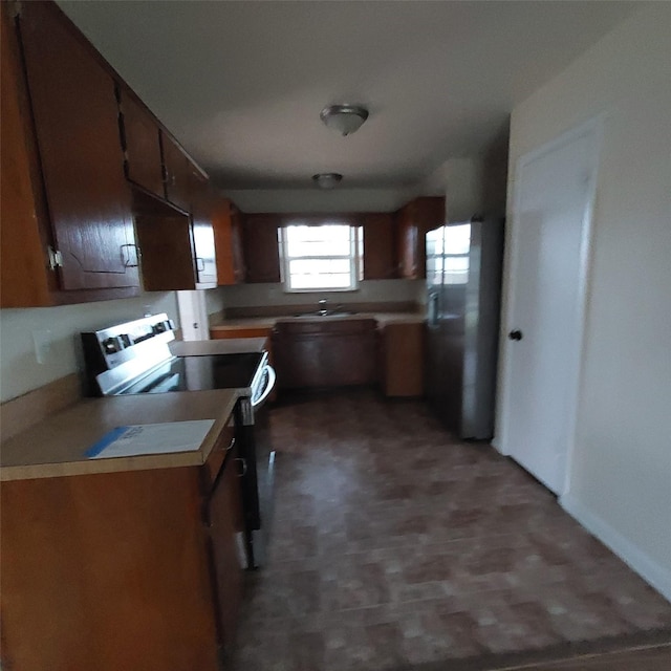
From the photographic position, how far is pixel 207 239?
2.62 m

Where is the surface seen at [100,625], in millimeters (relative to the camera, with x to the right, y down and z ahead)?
(-710, 875, 1083)

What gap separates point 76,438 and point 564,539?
2222 millimetres

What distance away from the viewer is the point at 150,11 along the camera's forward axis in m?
1.40

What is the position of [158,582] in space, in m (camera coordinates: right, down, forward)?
(-0.53, 0.74, 1.07)

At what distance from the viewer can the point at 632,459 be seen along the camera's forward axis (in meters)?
1.63

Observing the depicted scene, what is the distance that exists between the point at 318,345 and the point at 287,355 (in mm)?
368

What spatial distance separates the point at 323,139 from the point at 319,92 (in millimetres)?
710

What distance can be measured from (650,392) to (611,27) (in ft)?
5.31

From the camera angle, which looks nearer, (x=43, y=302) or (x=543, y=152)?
(x=43, y=302)

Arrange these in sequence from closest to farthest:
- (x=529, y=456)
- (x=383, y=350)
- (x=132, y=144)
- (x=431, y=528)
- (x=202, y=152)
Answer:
1. (x=132, y=144)
2. (x=431, y=528)
3. (x=529, y=456)
4. (x=202, y=152)
5. (x=383, y=350)

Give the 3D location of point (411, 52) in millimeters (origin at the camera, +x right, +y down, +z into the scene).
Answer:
(360, -1337, 1698)

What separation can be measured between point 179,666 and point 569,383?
7.02ft

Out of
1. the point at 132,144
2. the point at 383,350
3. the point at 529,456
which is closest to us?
the point at 132,144

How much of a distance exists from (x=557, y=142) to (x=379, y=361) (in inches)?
104

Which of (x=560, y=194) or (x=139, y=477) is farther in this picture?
(x=560, y=194)

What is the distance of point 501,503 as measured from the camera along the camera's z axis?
2131 millimetres

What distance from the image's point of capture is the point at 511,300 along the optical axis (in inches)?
98.7

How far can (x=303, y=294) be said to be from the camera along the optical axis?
14.9 ft

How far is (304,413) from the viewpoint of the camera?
12.0ft

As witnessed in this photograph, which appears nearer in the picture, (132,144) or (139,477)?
(139,477)

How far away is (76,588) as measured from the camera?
1.06 m

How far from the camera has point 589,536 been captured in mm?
1845
